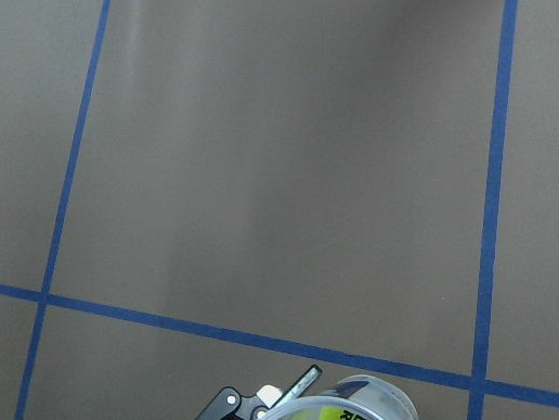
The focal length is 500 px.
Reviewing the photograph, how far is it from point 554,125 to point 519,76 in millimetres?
47

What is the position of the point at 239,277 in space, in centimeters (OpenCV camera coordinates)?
(-3.4, 5.8, 43.3)

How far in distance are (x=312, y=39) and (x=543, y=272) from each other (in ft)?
0.890

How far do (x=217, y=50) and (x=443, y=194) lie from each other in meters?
0.251

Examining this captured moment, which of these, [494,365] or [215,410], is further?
[494,365]

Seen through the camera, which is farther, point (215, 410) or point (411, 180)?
point (411, 180)

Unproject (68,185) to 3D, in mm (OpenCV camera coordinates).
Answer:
(-211, -25, 512)

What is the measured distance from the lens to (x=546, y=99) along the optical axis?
370mm

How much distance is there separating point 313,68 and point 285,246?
159 mm

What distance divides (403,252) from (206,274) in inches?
6.79

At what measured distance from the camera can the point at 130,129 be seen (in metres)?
0.498

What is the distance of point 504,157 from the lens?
0.374 m

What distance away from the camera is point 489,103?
38.4 centimetres

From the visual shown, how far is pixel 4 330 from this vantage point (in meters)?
0.510

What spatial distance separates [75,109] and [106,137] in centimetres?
5.3

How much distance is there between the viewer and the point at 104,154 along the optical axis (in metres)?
0.504

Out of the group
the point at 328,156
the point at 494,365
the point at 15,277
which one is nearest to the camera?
the point at 494,365

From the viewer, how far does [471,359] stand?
1.176ft

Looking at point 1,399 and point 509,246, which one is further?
point 1,399

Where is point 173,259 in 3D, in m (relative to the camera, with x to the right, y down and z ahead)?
(-0.095, 0.045, 0.457)

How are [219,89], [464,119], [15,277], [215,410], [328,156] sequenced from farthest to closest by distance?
1. [15,277]
2. [219,89]
3. [328,156]
4. [464,119]
5. [215,410]

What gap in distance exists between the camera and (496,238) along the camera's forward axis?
14.42 inches

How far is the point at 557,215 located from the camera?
355 mm
